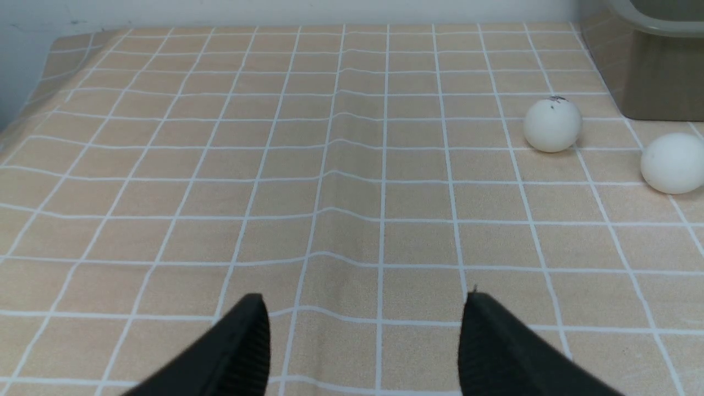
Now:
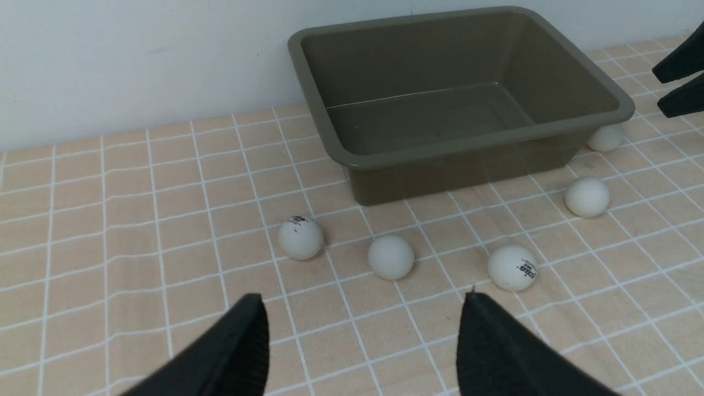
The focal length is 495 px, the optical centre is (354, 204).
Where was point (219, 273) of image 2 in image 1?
[444, 148]
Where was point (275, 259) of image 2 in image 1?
[511, 148]
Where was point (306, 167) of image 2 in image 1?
[558, 75]
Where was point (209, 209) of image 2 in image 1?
[441, 94]
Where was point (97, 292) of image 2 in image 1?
[319, 139]
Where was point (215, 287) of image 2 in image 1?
[438, 159]
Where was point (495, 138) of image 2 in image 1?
out of view
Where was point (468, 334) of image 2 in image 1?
on the gripper
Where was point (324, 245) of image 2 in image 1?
[576, 146]
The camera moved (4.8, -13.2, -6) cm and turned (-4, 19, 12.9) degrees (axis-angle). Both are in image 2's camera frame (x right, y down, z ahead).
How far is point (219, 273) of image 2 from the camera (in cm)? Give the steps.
In image 1: (444, 148)
Lens distortion: small
With the camera's turn undone = (444, 148) rotated by (4, -19, -12.9) degrees = (261, 112)
Parallax in y = 112 - 273 = -161 px
Pixels from centre = 112 - 204 = -92 px
Depth = (focal length * move down - pixels from centre * move ahead) / parallax = (495 * (-13.2) - (-92) * (-6)) / (-161) = (-6534 - 552) / (-161) = -7086 / (-161) = 44.0 cm
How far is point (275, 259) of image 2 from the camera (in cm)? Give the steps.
In image 1: (511, 148)
Lens distortion: small
With the camera's turn undone = (511, 148) rotated by (4, -19, -12.9) degrees = (324, 101)
Parallax in y = 101 - 259 = -158 px
Pixels from centre = 101 - 204 = -103 px
Depth = (focal length * move down - pixels from centre * move ahead) / parallax = (495 * (-13.2) - (-103) * (-6)) / (-158) = (-6534 - 618) / (-158) = -7152 / (-158) = 45.3 cm
